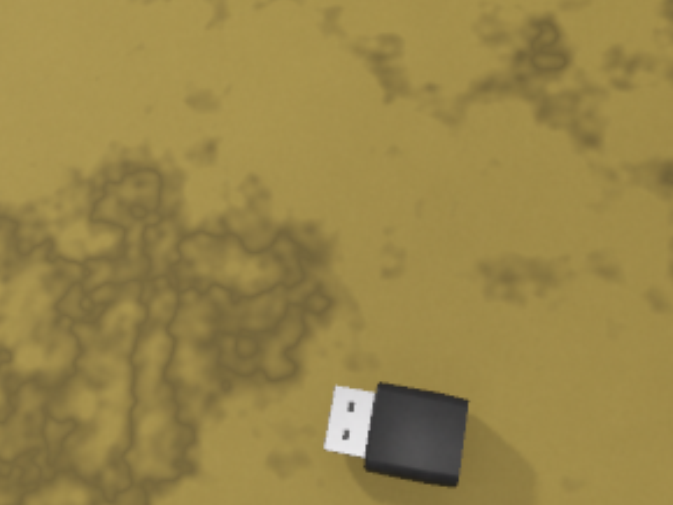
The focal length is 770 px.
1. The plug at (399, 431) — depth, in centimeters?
16.4 cm.
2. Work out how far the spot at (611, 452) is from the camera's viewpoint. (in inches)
6.7 in.
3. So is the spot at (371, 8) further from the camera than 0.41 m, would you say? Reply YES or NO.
NO.
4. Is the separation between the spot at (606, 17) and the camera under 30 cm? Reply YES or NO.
YES.
